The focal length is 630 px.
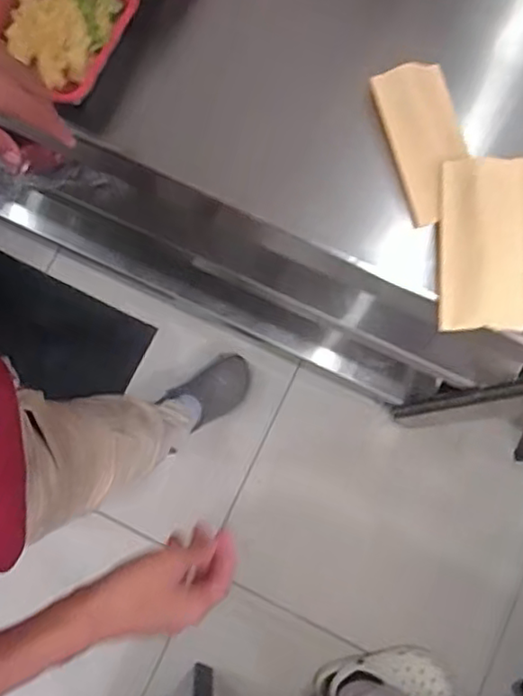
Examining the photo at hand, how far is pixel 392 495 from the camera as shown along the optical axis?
135.1cm

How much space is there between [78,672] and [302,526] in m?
0.520

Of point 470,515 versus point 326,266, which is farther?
point 470,515

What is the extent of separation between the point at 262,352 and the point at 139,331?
0.884 ft

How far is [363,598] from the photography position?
4.306 feet

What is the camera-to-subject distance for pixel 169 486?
1286 millimetres

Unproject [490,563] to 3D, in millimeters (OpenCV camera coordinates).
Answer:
(464, 441, 1341)

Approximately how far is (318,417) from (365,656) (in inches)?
18.61

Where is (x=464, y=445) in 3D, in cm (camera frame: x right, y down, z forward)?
(43.3, 20.9, 139.8)

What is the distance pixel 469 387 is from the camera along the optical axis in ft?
3.034

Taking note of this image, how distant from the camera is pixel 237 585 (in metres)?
1.268

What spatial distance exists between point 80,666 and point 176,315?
73.6 centimetres

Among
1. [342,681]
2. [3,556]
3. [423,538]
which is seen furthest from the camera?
[423,538]

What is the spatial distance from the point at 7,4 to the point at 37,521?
0.491m

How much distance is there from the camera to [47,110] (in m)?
0.458

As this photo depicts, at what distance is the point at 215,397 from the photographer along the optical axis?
126.6 cm

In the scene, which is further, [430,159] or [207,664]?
[207,664]

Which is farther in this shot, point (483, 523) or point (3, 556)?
point (483, 523)

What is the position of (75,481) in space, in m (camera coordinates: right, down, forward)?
(-0.178, 0.127, 0.585)

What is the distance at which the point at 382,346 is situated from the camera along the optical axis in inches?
36.79

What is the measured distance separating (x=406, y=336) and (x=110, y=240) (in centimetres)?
62.9

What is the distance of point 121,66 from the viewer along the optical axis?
0.668 m

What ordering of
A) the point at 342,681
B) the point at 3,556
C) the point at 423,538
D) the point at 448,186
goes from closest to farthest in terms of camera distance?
the point at 3,556 < the point at 448,186 < the point at 342,681 < the point at 423,538
